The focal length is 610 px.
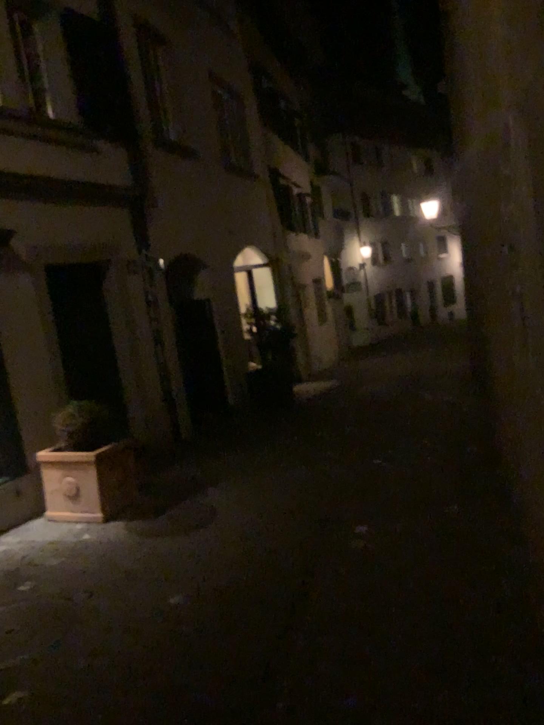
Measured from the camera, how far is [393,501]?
14.7 ft

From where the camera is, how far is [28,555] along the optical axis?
4.28 m

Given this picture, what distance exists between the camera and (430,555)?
3.49 meters

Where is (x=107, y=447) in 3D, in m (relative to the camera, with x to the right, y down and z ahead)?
(-1.31, 0.75, 4.90)

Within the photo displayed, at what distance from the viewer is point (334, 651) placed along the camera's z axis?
2.71 meters

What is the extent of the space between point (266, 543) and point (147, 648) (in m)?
1.26

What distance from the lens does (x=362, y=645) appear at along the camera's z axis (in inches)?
107

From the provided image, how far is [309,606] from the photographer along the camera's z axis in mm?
3137

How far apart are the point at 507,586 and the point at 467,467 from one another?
2043 millimetres

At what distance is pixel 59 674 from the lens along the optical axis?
2797mm

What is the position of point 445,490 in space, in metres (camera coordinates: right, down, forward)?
(1.29, 1.01, 4.53)

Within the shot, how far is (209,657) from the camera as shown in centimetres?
278

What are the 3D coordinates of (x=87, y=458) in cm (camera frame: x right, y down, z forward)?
(-143, 81, 476)

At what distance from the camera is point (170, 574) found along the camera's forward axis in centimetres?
371
